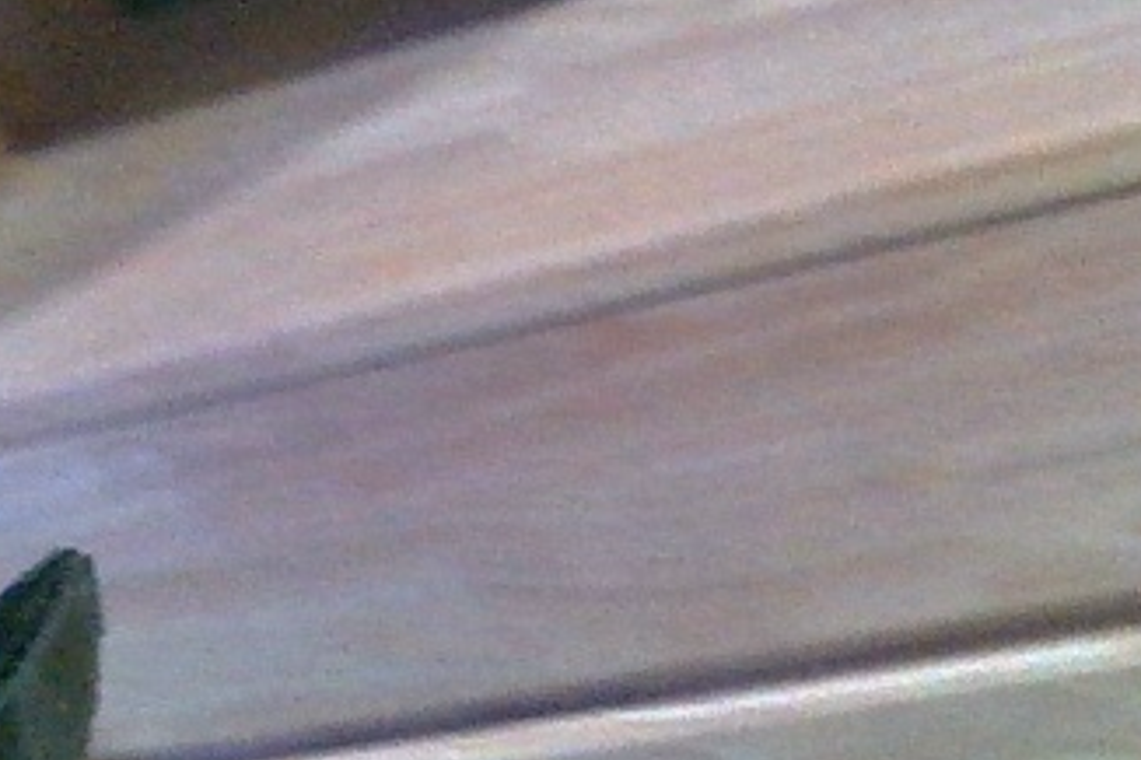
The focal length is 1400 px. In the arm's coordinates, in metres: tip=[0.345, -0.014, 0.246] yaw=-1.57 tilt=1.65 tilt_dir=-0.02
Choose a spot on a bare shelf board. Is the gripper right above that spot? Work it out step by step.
Bare shelf board: pixel (789, 453)
Spot straight below the gripper: below the image
Error right in the image ≈ 0.017 m
Error up in the image ≈ 0.235 m
Image right, in the arm's axes = (cos(yaw), sin(yaw)) = (cos(-1.57), sin(-1.57)) = (0.001, -1.000)
Image up, in the arm's axes = (-sin(yaw), cos(yaw)) = (1.000, 0.001)
Move = error right * image right + error up * image up = 0.017 * (0.001, -1.000) + 0.235 * (1.000, 0.001) = (0.235, -0.017) m
Target = tip + move = (0.345, -0.014) + (0.235, -0.017) = (0.580, -0.031) m
Length of the move = sqrt(0.235^2 + (-0.017)^2) = 0.236 m
Lined up (within 0.02 m)? 0.236 >= 0.02, so no
